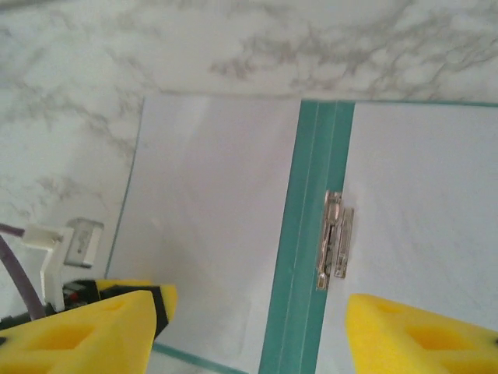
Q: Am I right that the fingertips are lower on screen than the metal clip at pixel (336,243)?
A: Yes.
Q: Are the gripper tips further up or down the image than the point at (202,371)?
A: In the image, the gripper tips appear further up.
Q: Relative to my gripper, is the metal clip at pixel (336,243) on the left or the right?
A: Right for the metal clip at pixel (336,243).
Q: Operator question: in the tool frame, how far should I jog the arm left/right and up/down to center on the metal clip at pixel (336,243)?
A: The gripper should go 86 mm right and 106 mm down.
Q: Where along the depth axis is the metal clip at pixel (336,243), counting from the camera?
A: Close to 308 mm.
